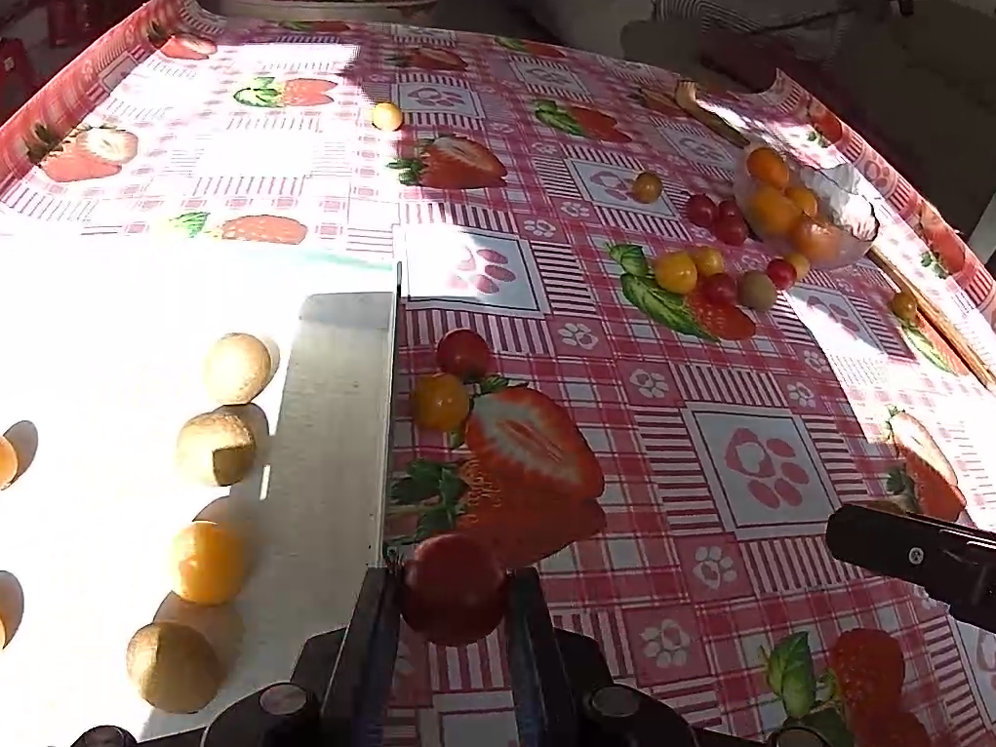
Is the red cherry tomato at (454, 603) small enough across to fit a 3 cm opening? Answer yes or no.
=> Yes.
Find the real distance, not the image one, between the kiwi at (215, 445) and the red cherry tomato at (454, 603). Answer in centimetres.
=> Roughly 10.4 cm in a straight line.
